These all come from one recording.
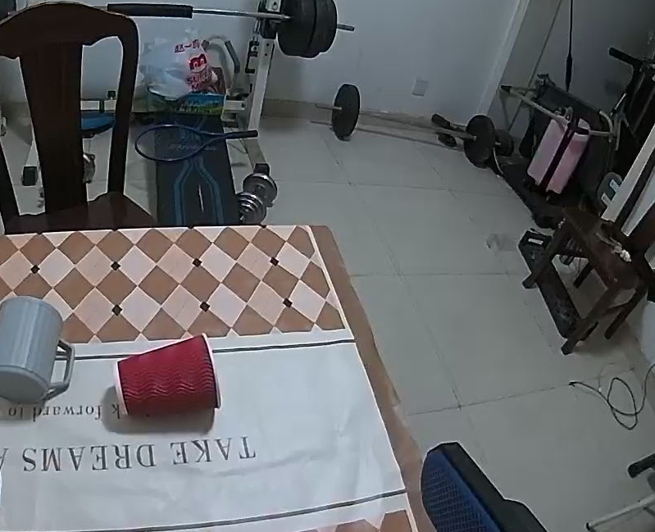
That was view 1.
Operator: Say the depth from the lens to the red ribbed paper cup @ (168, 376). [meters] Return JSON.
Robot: {"answer_m": 0.50}
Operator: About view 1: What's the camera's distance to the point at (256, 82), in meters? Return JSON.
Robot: {"answer_m": 2.18}
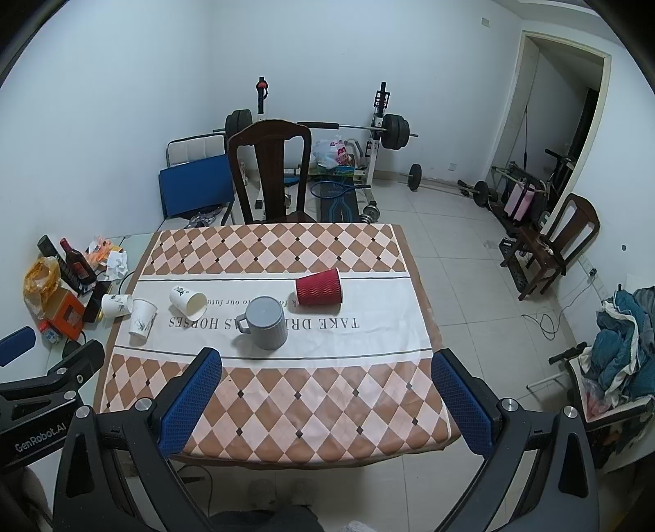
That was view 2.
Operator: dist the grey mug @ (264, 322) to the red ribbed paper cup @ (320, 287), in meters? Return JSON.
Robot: {"answer_m": 0.16}
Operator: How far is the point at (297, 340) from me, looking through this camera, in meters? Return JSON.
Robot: {"answer_m": 0.56}
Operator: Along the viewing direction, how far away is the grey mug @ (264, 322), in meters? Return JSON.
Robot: {"answer_m": 0.47}
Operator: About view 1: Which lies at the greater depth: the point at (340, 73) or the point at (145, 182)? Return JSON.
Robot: {"answer": "point at (340, 73)"}
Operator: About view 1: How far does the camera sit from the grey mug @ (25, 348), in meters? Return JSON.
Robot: {"answer_m": 0.47}
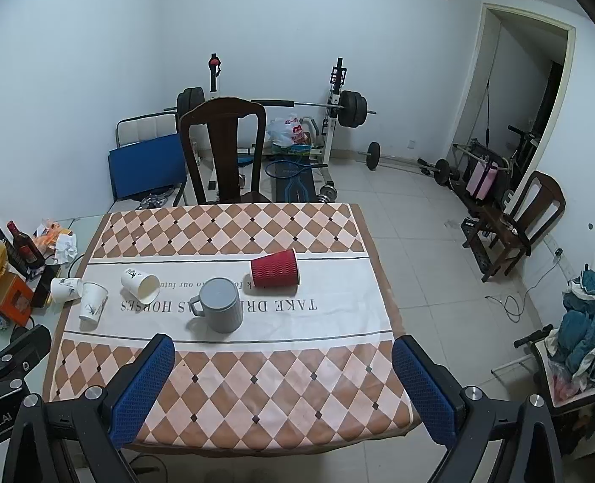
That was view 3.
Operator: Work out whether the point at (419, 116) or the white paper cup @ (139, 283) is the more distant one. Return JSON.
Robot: {"answer": "point at (419, 116)"}
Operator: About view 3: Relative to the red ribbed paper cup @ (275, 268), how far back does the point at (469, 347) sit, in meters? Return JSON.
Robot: {"answer_m": 0.69}
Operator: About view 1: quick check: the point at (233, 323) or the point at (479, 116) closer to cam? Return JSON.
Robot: {"answer": "point at (233, 323)"}
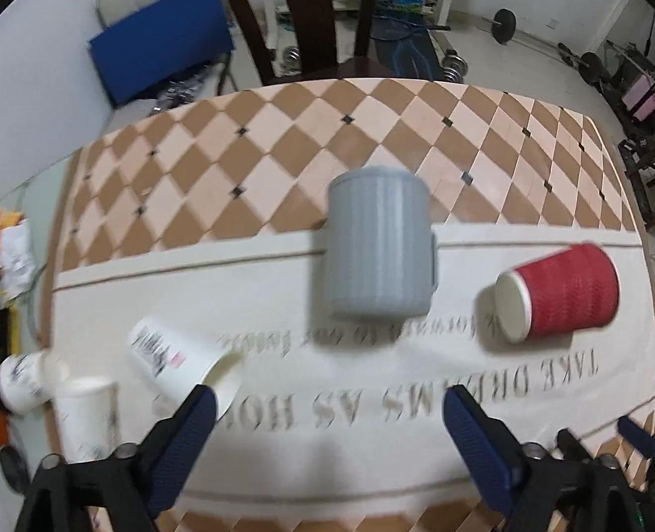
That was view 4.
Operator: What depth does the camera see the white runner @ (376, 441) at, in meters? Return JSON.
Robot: {"answer_m": 0.22}
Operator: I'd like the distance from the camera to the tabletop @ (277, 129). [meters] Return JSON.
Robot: {"answer_m": 0.32}
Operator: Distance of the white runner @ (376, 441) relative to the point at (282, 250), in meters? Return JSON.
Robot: {"answer_m": 0.19}
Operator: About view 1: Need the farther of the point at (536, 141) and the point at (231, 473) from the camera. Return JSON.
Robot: {"answer": "point at (536, 141)"}
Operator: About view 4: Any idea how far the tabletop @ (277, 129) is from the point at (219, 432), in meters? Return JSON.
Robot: {"answer_m": 0.32}
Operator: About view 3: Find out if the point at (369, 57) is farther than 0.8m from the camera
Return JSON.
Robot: {"answer": true}
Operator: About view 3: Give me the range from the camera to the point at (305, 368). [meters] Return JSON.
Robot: {"answer_m": 0.48}
